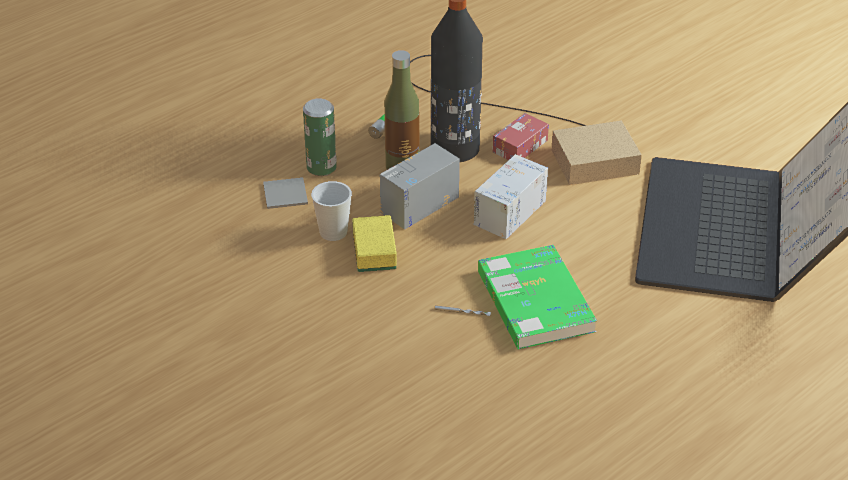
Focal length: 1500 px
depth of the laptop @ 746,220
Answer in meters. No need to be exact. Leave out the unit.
2.5
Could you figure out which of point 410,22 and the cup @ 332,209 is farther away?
point 410,22
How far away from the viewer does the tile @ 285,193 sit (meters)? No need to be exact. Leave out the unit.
2.6
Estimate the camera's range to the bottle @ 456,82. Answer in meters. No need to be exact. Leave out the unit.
2.5
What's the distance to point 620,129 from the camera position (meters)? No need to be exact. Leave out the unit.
2.7
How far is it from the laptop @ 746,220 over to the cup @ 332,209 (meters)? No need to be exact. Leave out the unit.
0.7
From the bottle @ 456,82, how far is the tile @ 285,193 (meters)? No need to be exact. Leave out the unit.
0.4
